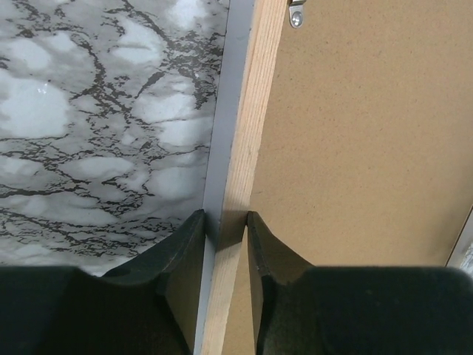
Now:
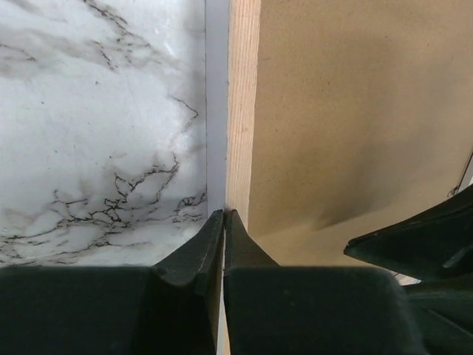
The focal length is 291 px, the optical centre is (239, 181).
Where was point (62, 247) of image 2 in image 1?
out of view
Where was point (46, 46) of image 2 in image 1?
hidden
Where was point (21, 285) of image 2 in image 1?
on the gripper
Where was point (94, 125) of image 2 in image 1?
hidden
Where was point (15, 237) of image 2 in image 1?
out of view
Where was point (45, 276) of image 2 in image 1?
on the gripper
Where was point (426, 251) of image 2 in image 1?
out of view
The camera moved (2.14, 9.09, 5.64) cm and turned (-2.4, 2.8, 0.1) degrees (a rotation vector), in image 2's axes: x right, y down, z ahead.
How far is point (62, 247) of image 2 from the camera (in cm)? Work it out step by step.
Same point in image 1: out of view, so can't triangulate
Estimated depth ≈ 13.1 cm
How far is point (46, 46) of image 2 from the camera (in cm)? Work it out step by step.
Same point in image 1: hidden, so can't triangulate
Estimated depth ≈ 10.1 cm
